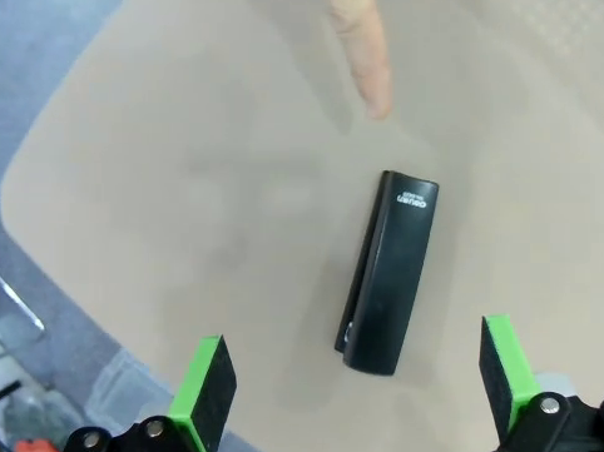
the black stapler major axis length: 10.9 centimeters.
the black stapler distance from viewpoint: 23.7 centimeters.
